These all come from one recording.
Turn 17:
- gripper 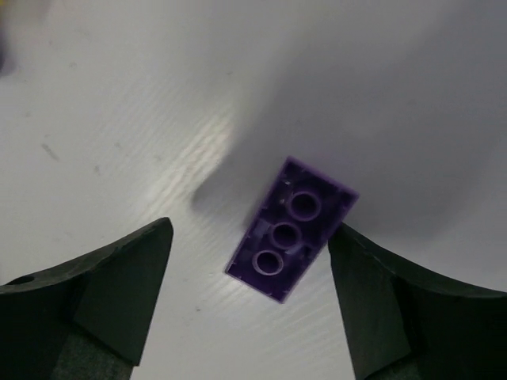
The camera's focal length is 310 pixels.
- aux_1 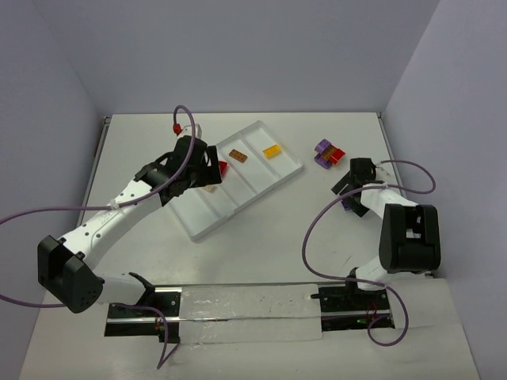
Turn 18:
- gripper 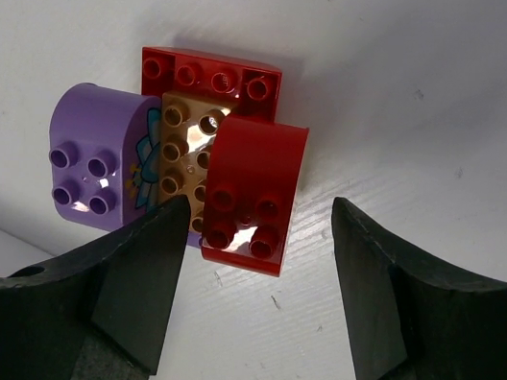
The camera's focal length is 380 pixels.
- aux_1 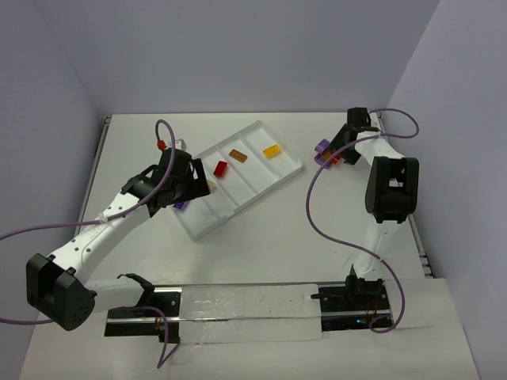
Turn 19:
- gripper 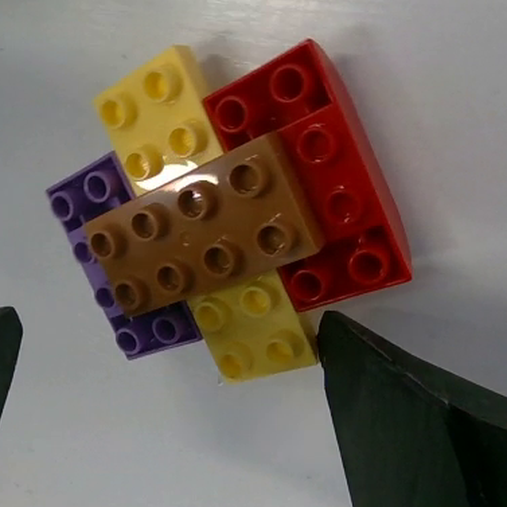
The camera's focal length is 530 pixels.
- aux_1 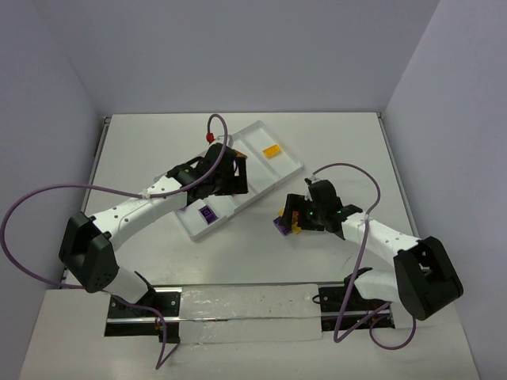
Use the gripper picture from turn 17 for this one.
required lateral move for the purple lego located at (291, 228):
right
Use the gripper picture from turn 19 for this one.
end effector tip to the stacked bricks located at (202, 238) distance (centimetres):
2.8
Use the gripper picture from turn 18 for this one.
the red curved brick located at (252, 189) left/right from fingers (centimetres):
left by 0.2
